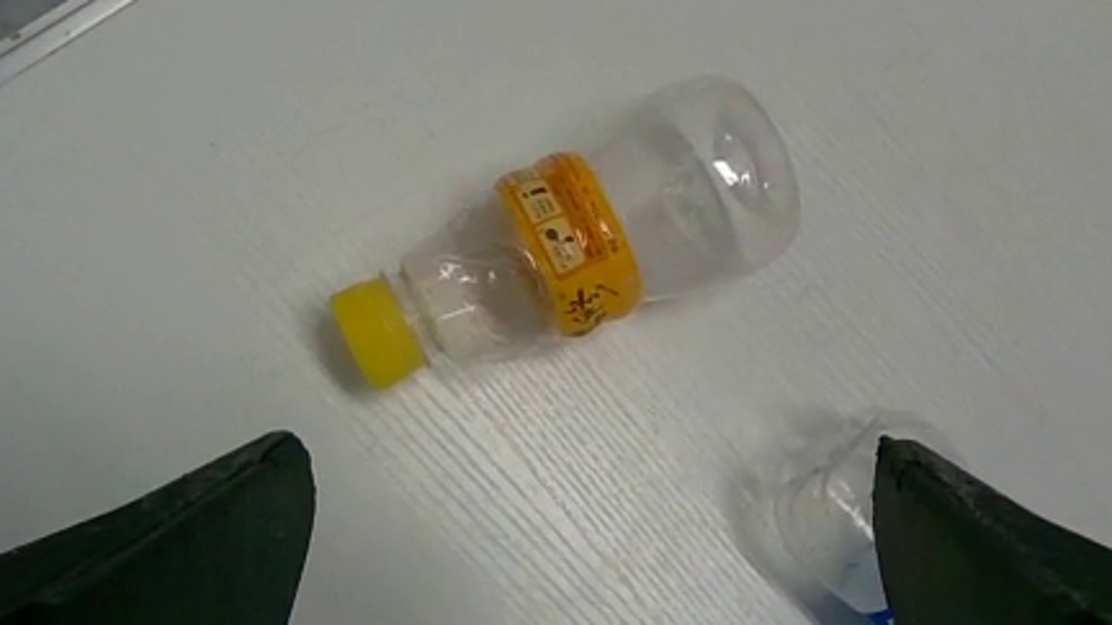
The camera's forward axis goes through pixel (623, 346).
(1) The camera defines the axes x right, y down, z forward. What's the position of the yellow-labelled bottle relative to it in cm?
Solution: (1.8, -4.4, 32.2)
